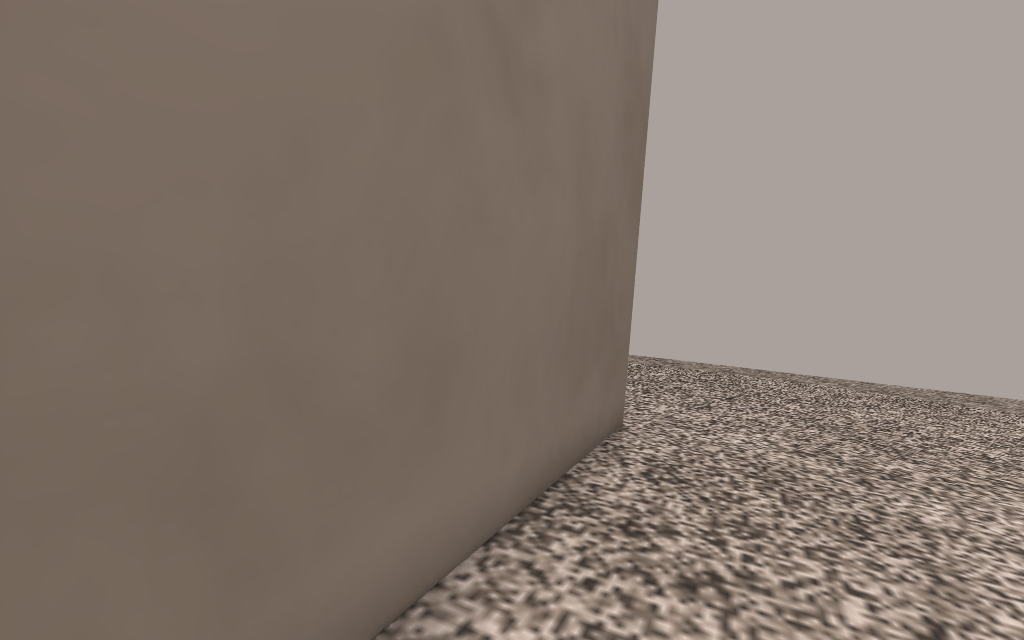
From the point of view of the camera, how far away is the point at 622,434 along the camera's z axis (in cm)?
61.4

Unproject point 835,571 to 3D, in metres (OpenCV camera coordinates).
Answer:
(0.210, 0.163, 0.315)

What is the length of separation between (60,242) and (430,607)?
22.4 centimetres

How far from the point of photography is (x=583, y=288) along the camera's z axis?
45.7 cm

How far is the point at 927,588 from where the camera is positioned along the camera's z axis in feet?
0.99

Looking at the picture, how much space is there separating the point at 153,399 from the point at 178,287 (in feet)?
0.10

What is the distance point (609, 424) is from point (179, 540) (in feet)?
1.66

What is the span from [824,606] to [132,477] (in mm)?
337

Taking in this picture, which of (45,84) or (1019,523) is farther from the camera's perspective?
(1019,523)

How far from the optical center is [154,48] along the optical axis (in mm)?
124

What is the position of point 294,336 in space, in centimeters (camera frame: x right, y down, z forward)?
(-7.6, 0.6, 17.0)

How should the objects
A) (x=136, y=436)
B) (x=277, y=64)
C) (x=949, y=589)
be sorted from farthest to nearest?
(x=949, y=589) → (x=277, y=64) → (x=136, y=436)

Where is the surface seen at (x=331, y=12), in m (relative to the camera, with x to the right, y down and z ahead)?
(-0.064, -0.109, 0.172)

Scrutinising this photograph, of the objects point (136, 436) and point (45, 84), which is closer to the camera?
point (45, 84)

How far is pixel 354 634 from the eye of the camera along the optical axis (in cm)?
21.1

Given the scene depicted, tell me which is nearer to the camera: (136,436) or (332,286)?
(136,436)

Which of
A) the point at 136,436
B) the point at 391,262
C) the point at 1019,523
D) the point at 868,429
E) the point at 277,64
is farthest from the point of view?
the point at 868,429

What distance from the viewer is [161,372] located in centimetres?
13.2

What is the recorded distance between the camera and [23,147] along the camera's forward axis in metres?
0.10

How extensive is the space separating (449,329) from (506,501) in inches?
5.97

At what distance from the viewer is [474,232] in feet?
0.89

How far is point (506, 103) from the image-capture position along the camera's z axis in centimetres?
29.2

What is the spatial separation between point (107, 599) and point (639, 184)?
0.62m
